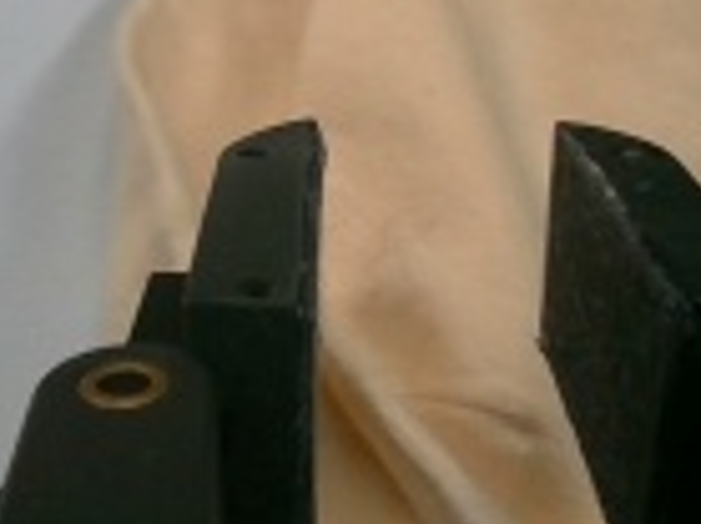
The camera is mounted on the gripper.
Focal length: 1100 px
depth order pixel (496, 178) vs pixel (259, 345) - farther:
pixel (496, 178)
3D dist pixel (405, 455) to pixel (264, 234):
5.2 cm
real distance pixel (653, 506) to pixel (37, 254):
10.0 cm
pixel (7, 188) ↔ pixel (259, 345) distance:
9.2 cm
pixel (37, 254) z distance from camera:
15.2 cm
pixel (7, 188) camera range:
15.5 cm
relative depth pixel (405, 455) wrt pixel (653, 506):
4.9 cm
